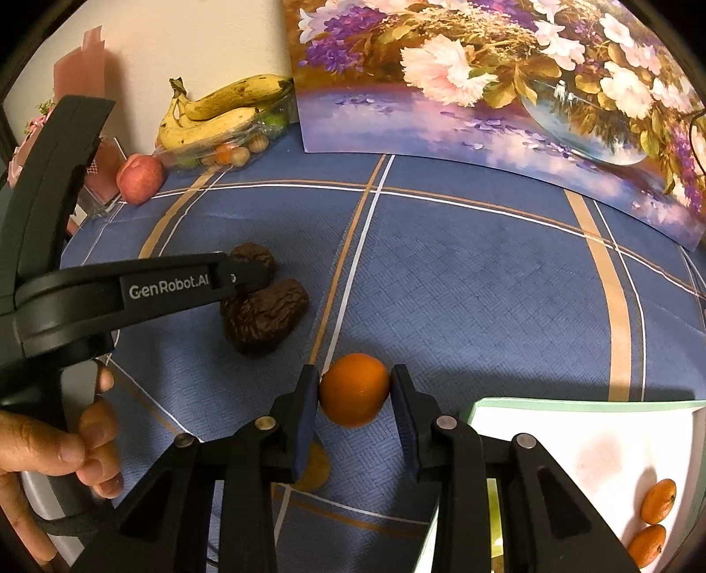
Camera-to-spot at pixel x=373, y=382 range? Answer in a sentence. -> From where the picture was taken, the spot at pixel x=373, y=382 is about 10.4 cm away.
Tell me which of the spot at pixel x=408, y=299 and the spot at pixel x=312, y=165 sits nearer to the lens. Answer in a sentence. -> Of the spot at pixel x=408, y=299 and the spot at pixel x=312, y=165, nearest the camera position is the spot at pixel x=408, y=299.
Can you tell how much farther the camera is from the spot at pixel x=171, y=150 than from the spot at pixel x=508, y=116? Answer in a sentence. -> Subtracting the depth of the spot at pixel x=508, y=116 from that of the spot at pixel x=171, y=150 gives 7.5 cm.
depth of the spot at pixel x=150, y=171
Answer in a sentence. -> Along the camera's viewing axis, the spot at pixel x=150, y=171 is 27.1 cm out.
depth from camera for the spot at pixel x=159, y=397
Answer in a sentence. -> The spot at pixel x=159, y=397 has a depth from the camera of 15.0 cm.
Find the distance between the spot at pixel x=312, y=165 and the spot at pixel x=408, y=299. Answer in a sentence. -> The straight-line distance between the spot at pixel x=312, y=165 and the spot at pixel x=408, y=299 is 18.3 cm.
